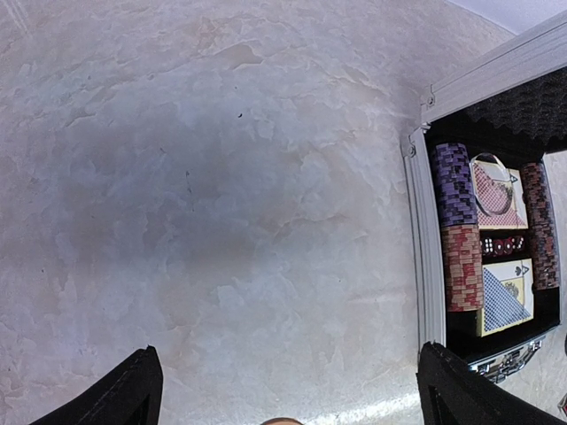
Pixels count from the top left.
Query: Estimate the real-world distance between the red deck at (496, 189) and the blue deck at (507, 302). Answer in m. A rough figure will do. Return JSON.
Result: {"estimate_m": 0.11}
Query: The blue deck at (507, 302): more than 0.6 meters from the lens or not? Return JSON.
Result: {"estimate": false}
Query: What's the distance between the surface at (427, 333) and the surface at (533, 241), in m? A rough figure will do. Return JSON.
Result: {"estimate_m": 0.17}
Query: Would you say the surface at (150, 157) or the surface at (533, 241) is farther from the camera? Return JSON.
Result: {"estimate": "surface at (533, 241)"}
Query: In this photo, does the surface at (296, 285) lie less than 0.14 meters from the point the shot was taken from? Return JSON.
Result: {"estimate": false}
Query: dist the surface at (483, 243) to the surface at (296, 285), in m? A rough figure will do. Return JSON.
Result: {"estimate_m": 0.18}
